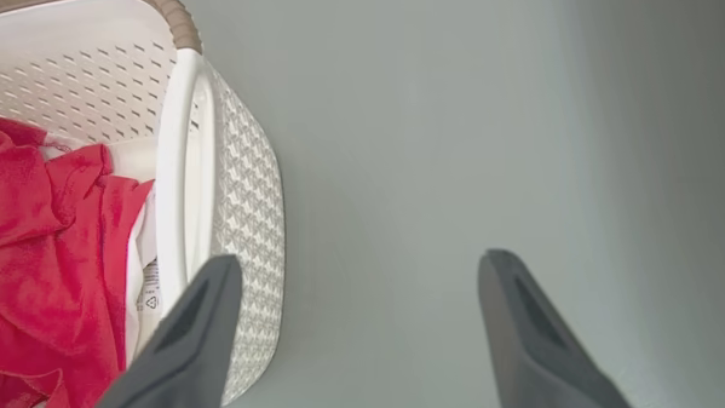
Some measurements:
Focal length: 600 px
deeper of the surface at (47, 16) and the surface at (347, 10) = The surface at (347, 10).
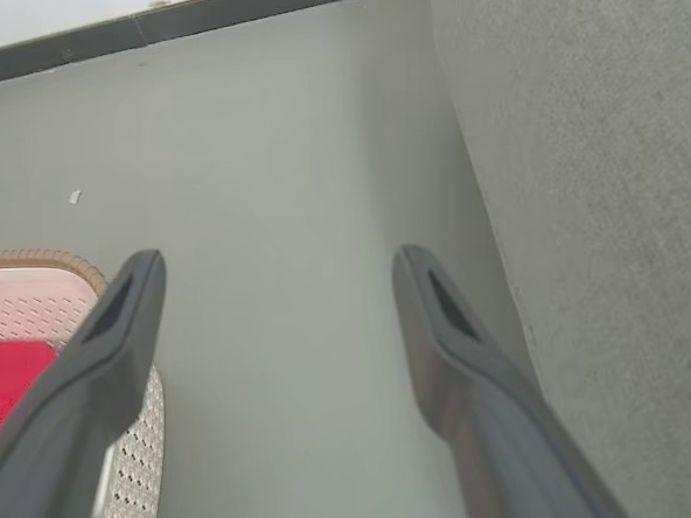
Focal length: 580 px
deeper of the surface at (564, 307) and the surface at (437, 163) = The surface at (437, 163).
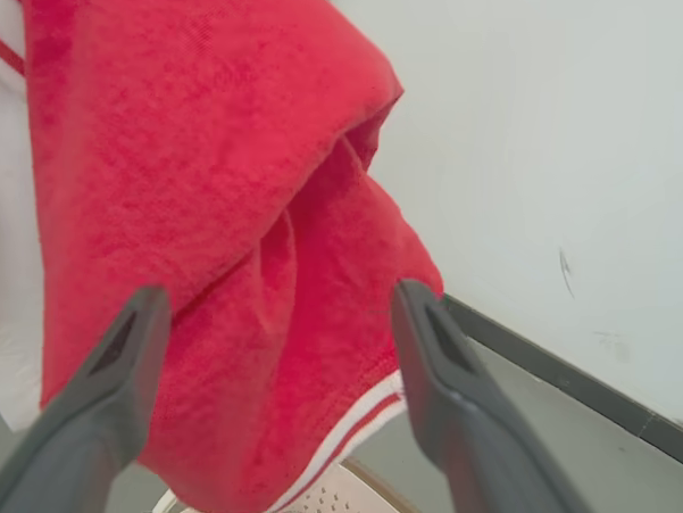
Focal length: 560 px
deeper of the surface at (352, 274) and the surface at (289, 124) = The surface at (352, 274).
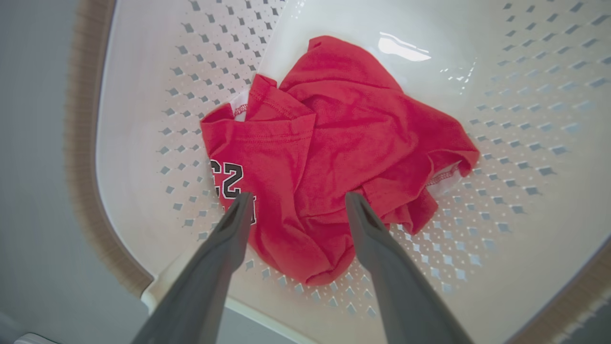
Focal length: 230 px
deeper of the surface at (560, 167) and the surface at (386, 211) = The surface at (386, 211).
